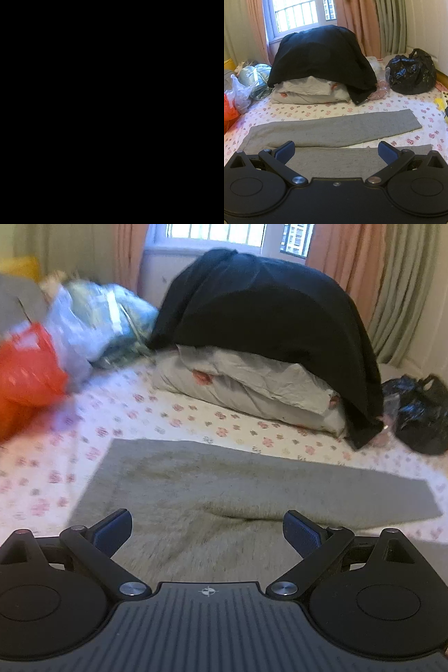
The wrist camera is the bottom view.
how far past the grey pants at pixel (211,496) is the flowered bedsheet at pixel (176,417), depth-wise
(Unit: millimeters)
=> 186 millimetres behind.
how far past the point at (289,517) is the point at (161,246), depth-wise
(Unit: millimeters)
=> 825 millimetres behind.
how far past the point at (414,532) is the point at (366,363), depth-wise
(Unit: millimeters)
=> 206 millimetres behind.
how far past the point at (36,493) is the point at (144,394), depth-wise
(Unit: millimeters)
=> 297 millimetres behind.
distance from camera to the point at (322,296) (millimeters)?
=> 573 millimetres.
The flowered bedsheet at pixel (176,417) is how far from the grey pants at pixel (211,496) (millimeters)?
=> Somewhere around 259 millimetres.
